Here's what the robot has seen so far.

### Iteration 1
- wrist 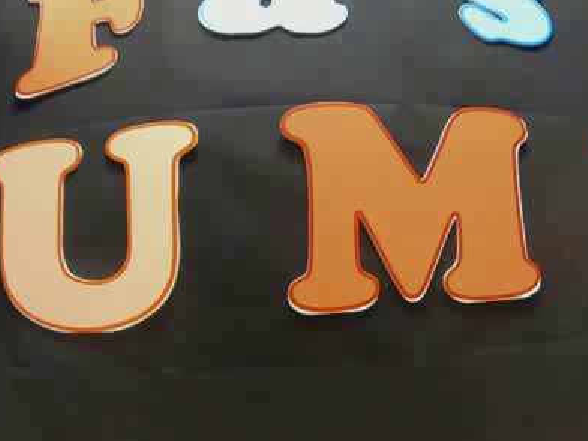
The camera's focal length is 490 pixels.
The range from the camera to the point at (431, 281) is 58.1 centimetres.
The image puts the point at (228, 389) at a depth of 54.8 centimetres.
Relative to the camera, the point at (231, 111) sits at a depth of 61.3 centimetres.

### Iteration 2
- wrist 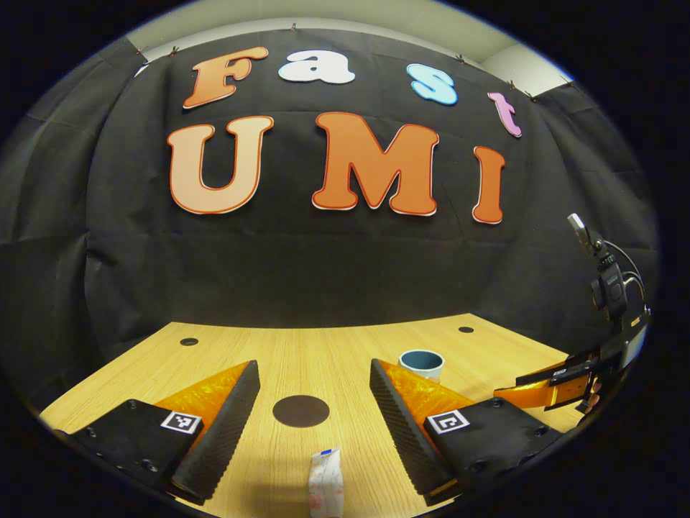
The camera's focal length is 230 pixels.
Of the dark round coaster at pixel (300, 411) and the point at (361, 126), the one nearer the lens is the dark round coaster at pixel (300, 411).
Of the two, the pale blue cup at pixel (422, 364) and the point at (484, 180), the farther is the point at (484, 180).

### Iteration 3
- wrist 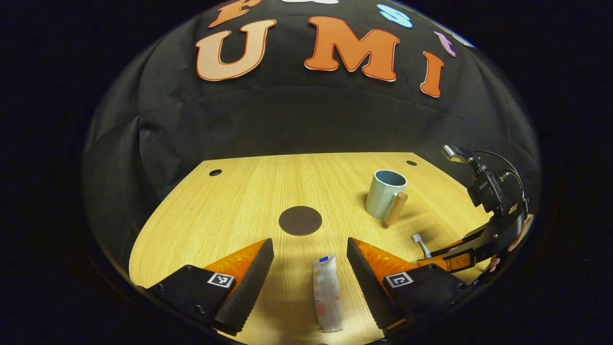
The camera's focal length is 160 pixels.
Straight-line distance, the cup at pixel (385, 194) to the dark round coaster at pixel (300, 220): 16.7 centimetres.
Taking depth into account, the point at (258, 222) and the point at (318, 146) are 43.9 centimetres apart.

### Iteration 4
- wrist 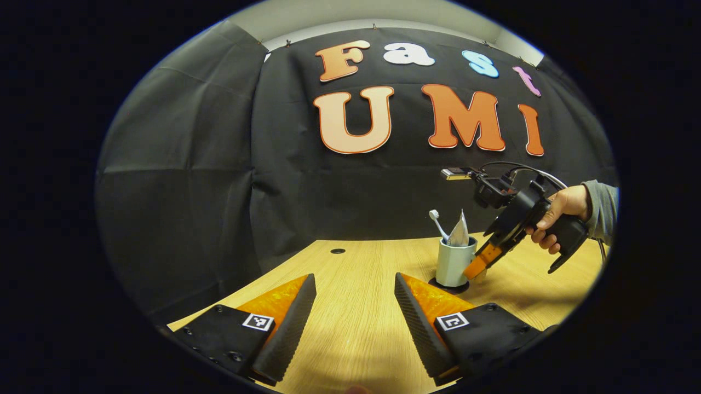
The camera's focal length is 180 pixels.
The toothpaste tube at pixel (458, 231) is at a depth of 29.8 centimetres.
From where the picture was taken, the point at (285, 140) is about 64.7 centimetres away.
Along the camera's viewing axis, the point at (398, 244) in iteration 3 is 21.3 centimetres out.
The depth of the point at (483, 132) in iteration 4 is 51.4 centimetres.
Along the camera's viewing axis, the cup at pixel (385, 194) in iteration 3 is 25.0 centimetres out.
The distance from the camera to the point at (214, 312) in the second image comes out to 57.6 centimetres.
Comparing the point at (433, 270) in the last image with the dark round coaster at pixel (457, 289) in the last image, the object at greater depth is the point at (433, 270) in the last image.
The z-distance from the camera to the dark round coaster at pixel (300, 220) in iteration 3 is 28.2 centimetres.
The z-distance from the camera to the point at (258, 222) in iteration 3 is 27.8 centimetres.
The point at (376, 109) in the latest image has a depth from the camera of 58.3 centimetres.
